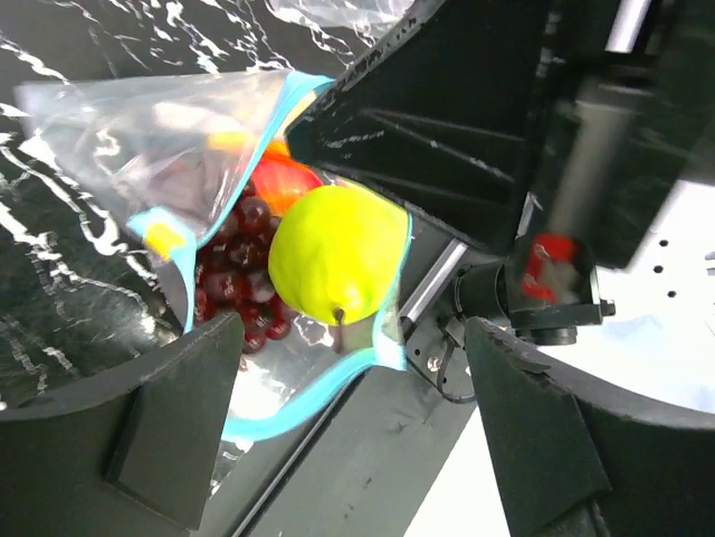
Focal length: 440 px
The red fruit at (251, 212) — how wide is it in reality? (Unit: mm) The red fruit at (251, 212): about 19 millimeters.
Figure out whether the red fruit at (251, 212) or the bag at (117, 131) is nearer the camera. The red fruit is the nearer one.
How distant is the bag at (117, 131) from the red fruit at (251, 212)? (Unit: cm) 15.0 centimeters or so.
